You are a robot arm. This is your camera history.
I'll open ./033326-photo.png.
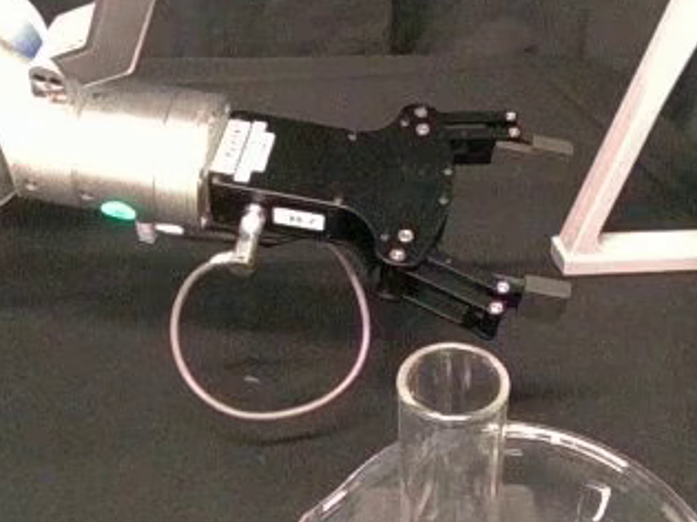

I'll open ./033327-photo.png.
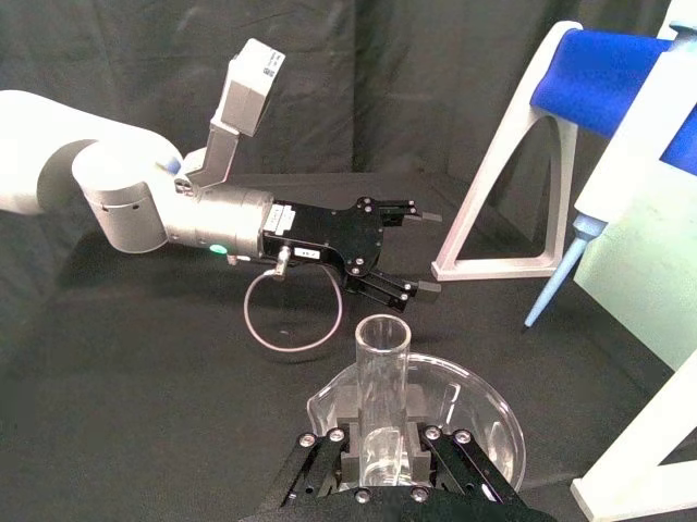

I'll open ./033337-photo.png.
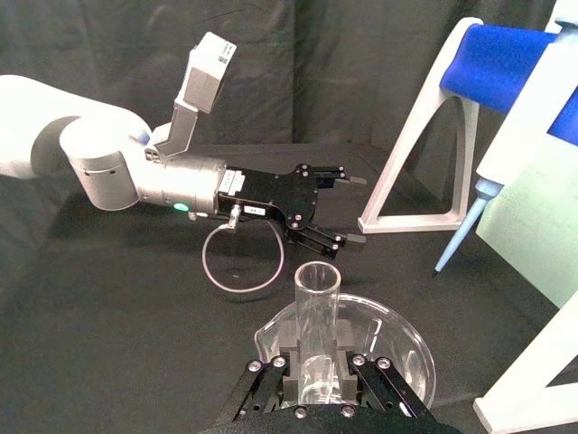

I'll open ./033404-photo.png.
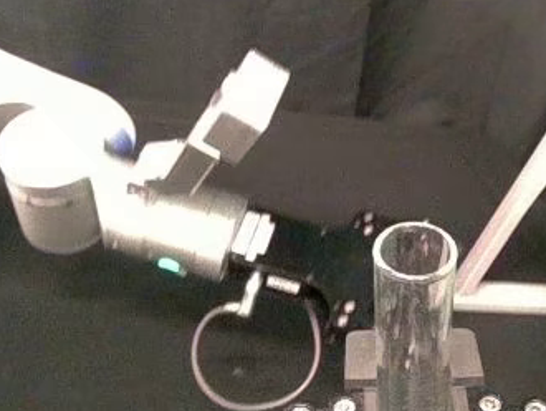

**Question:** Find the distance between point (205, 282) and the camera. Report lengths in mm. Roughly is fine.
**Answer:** 563

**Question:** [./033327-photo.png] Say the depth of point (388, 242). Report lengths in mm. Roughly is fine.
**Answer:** 579

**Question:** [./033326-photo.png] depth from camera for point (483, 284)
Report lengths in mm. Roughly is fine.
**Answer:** 338

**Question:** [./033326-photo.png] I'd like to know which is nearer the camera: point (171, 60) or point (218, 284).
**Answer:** point (218, 284)

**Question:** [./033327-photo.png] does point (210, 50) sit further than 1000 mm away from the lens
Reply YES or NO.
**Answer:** NO

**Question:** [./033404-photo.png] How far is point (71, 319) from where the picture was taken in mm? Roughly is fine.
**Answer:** 520

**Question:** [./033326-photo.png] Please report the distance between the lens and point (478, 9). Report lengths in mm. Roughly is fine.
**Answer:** 794

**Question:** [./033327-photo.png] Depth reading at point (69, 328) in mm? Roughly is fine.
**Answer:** 403

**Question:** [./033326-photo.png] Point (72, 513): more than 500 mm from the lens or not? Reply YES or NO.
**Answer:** NO

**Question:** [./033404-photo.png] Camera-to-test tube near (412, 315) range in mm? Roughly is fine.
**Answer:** 151

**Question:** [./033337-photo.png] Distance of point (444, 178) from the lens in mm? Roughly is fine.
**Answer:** 883

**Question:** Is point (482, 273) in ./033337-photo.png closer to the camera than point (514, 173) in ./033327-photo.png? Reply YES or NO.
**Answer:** YES

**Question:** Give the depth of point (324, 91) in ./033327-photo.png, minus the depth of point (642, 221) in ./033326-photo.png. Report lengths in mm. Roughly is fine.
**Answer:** 143

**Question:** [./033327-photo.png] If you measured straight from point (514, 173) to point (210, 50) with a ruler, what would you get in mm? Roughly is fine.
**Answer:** 583

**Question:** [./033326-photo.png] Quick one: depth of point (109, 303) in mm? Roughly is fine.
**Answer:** 464

